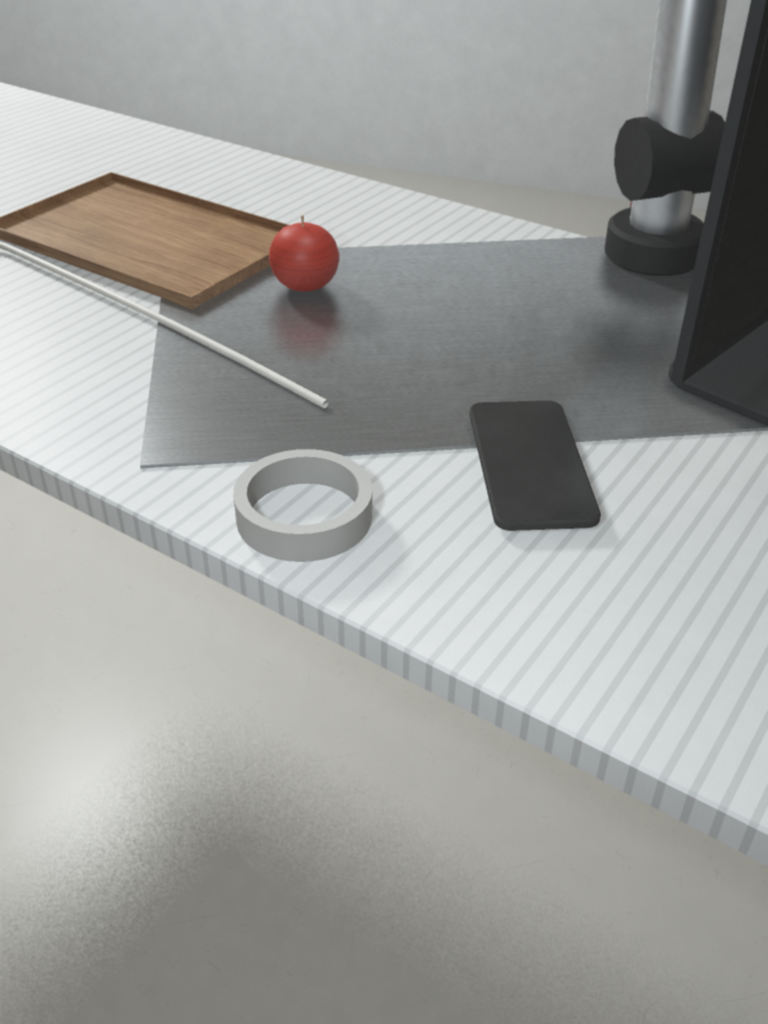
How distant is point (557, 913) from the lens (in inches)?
58.04

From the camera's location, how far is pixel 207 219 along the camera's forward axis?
3.563 feet

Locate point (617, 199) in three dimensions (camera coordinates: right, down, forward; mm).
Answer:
(822, -1101, 3578)

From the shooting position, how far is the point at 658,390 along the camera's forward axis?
0.83 meters

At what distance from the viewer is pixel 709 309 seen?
0.63 meters

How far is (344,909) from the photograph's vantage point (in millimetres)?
1477

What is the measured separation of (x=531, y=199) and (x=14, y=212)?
9.087ft

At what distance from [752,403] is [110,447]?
0.50 m

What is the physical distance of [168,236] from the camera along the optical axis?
41.39 inches

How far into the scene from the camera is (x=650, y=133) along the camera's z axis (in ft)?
3.02

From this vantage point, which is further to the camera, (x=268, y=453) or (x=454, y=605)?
(x=268, y=453)

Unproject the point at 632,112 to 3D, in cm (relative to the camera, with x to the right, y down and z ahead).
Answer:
(83.1, -133.6, 339.8)

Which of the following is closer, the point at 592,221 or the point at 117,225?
the point at 117,225

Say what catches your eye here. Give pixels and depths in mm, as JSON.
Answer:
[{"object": "tray", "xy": [146, 237], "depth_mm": 1049}, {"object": "phone", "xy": [532, 467], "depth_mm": 731}]

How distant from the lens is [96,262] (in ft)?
3.22

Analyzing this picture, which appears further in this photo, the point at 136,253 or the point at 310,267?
the point at 136,253

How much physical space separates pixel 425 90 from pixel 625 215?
9.257 feet

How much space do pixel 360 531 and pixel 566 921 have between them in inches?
39.97
